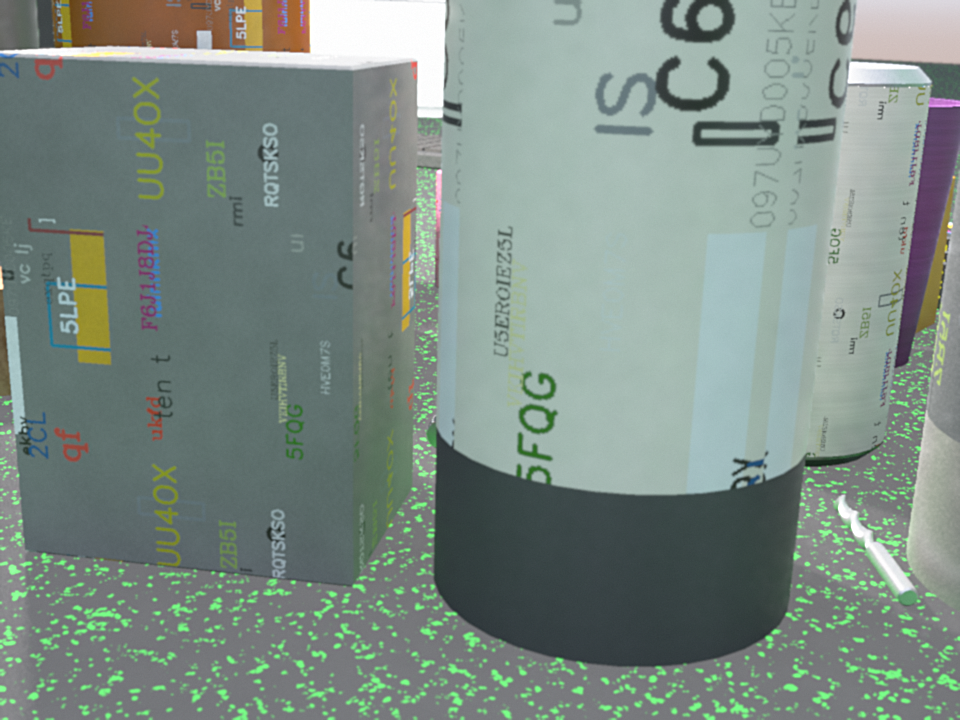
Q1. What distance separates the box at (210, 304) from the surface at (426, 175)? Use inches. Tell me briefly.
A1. Roughly 29.8 inches.

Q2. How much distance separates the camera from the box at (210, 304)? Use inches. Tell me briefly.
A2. The camera is 10.7 inches from the box at (210, 304).

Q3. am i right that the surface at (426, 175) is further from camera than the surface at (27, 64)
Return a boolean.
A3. True

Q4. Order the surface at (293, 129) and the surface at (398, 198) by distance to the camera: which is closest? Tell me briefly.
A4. I'd say the surface at (293, 129).

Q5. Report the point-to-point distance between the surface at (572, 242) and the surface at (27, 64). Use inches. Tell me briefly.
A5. Approximately 5.1 inches.

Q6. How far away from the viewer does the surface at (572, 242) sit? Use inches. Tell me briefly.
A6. 9.1 inches.

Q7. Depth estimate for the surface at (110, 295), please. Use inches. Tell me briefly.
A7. Close to 10.9 inches.

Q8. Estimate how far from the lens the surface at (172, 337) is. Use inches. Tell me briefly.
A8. Looks like 10.9 inches.

